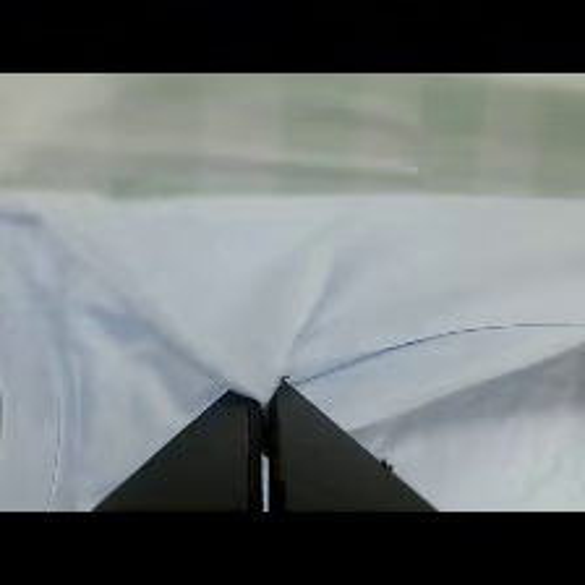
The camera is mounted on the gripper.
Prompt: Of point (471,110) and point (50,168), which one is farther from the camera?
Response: Point (471,110).

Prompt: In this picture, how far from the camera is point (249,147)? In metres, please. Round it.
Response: 0.30 metres.

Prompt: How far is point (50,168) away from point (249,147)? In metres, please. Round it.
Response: 0.09 metres.

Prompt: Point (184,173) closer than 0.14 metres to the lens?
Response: Nope.

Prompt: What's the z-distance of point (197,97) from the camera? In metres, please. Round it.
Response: 0.28 metres.

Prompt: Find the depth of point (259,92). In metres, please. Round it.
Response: 0.29 metres.

